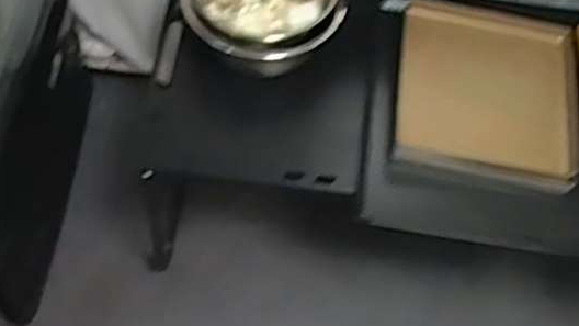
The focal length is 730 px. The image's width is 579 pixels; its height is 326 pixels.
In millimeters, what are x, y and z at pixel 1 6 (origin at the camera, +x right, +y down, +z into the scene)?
(-489, -264, 1252)

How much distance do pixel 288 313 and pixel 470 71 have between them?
59.5cm

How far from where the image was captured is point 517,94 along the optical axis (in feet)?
4.029

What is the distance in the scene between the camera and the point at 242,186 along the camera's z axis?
153.5 cm

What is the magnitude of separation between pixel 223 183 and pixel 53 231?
35.5 cm

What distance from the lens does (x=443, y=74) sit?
120.5 cm

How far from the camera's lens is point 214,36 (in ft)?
4.079

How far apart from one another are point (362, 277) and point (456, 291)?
18.9 centimetres

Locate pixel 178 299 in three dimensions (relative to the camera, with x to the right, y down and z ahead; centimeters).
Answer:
(-22.5, 27.6, 146.9)

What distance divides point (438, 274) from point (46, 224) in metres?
0.778

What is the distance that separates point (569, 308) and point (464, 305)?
0.792 ft

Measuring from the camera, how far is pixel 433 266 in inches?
58.04

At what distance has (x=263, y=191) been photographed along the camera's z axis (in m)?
1.529

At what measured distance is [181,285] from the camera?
148.2cm

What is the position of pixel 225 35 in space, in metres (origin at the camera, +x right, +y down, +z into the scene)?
(-0.108, -0.212, 1.241)

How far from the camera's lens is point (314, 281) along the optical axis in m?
1.484

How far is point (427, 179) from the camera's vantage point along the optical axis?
3.779ft
